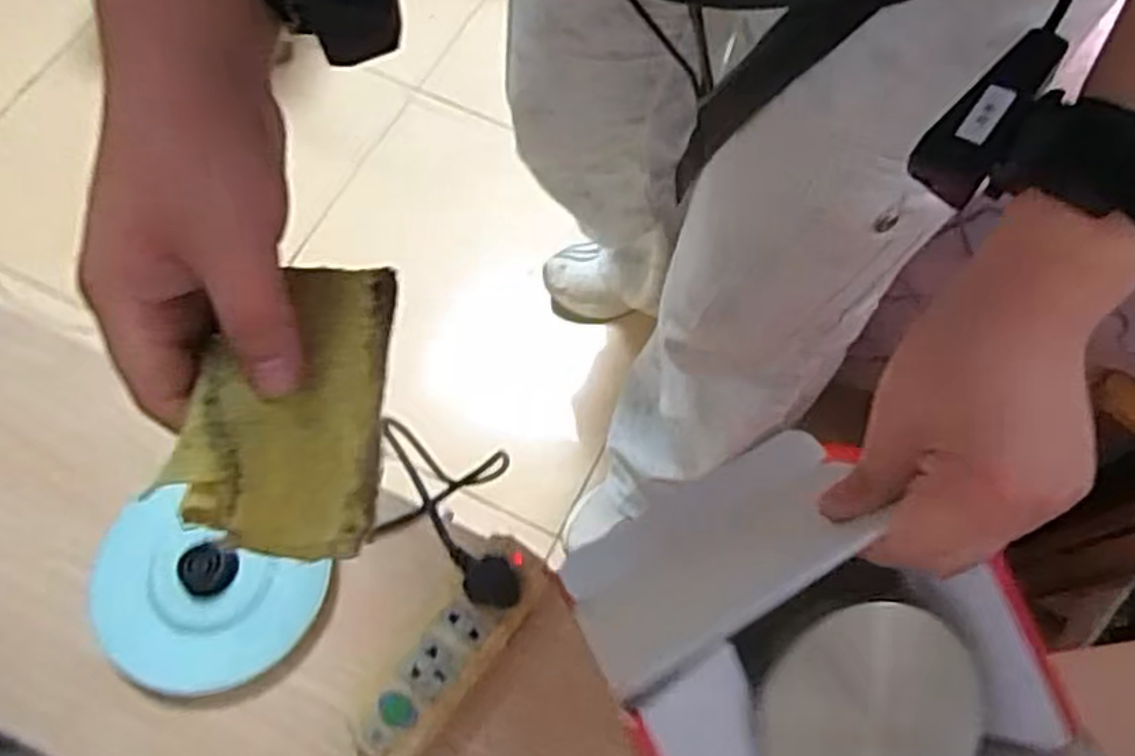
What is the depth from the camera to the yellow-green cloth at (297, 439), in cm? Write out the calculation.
Edge pixels: (286, 268), (286, 560)
Physical size across the line of sight ≈ 9.9 cm
Size in pixels = 560 - 268 = 292 px
Focal length ≈ 870 px
Distance = focal length * physical size / size in pixels = 870 * 9.9 / 292 = 29.5 cm
